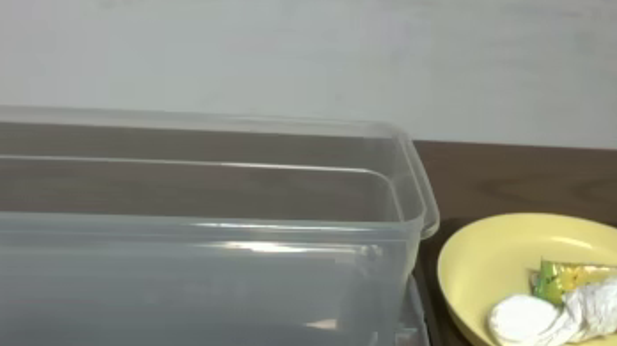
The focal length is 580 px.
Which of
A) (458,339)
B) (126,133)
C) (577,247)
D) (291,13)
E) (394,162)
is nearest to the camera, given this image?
(458,339)

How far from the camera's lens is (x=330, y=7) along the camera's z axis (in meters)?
0.56

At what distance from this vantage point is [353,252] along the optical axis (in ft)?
0.90

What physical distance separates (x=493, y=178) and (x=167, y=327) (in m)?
0.35

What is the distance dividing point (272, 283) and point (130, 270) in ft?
0.23

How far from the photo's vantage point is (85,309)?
29.5 cm

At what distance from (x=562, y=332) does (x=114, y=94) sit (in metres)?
0.48

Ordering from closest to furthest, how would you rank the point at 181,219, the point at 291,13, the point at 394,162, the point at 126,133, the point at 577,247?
the point at 181,219 < the point at 394,162 < the point at 126,133 < the point at 577,247 < the point at 291,13

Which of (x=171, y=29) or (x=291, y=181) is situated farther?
(x=171, y=29)

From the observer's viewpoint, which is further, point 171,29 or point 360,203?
point 171,29

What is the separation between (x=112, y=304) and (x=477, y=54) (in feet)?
1.41

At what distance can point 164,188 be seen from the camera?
0.41 m

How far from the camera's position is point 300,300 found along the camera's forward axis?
29.4 cm

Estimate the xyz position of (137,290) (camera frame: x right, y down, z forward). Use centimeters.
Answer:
(-8.5, 5.9, 28.8)

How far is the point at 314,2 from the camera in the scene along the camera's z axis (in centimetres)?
55.8

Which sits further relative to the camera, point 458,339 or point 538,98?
point 538,98

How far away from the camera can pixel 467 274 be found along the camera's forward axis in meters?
0.38

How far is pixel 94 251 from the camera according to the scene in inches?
10.84

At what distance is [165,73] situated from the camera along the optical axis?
591 mm

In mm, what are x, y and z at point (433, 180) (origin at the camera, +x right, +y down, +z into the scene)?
(116, 7, 530)

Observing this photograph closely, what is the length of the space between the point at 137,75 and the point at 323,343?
38.4 cm

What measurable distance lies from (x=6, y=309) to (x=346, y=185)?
214 millimetres

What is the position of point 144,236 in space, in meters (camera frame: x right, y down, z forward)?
(-0.076, 0.030, 0.270)
